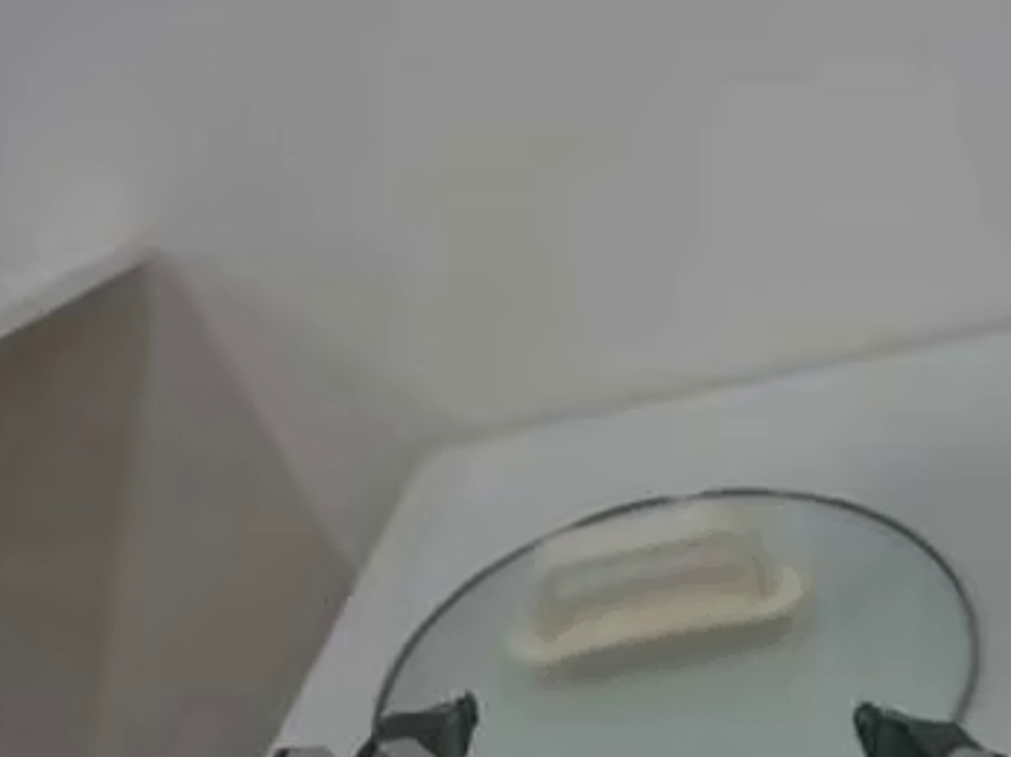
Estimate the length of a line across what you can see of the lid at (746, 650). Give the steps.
Physical size: about 27.1 cm
Endpoints: (404, 650), (977, 650)
Size in pixels = 977 - 404 = 573 px
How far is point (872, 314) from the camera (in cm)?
67.5
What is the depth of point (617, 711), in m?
0.408
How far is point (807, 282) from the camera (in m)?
0.668
